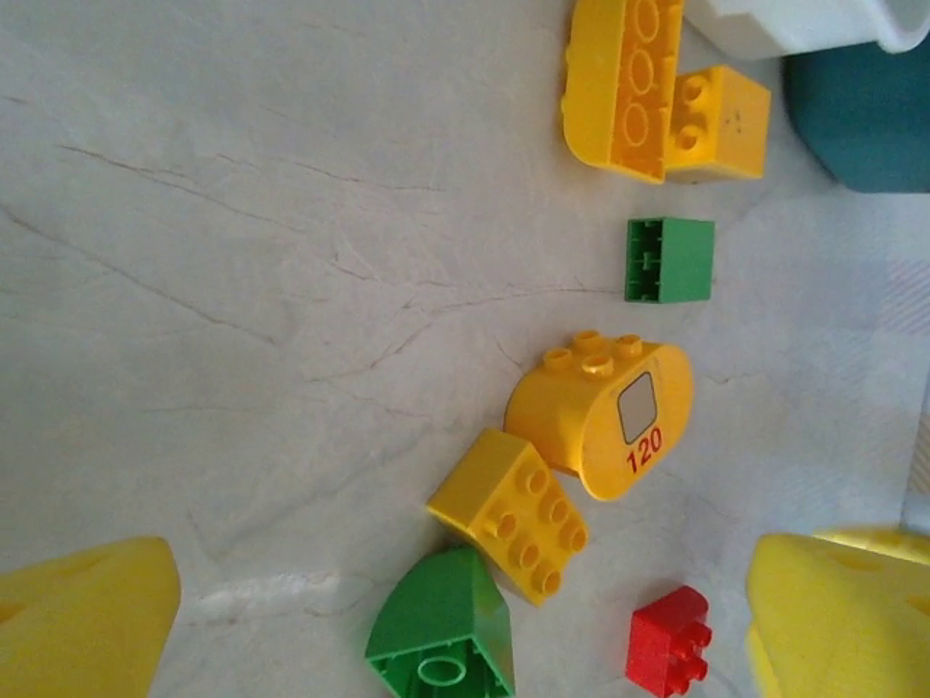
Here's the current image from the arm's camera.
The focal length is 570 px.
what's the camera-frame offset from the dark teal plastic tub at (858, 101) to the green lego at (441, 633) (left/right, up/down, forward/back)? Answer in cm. 18.9 left, then 18.8 down, then 11.3 back
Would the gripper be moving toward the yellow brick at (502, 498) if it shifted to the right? Yes
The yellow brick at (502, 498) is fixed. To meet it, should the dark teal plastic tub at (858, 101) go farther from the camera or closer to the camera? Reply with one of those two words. closer
